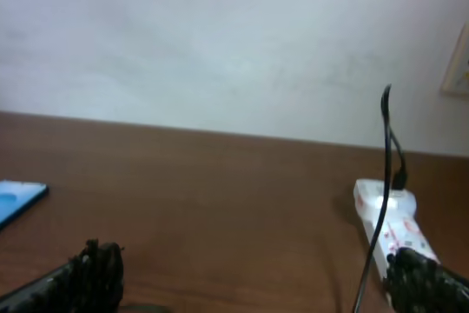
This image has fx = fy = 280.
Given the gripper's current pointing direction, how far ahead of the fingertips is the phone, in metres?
around 0.244 m
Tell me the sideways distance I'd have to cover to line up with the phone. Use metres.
left 0.336 m
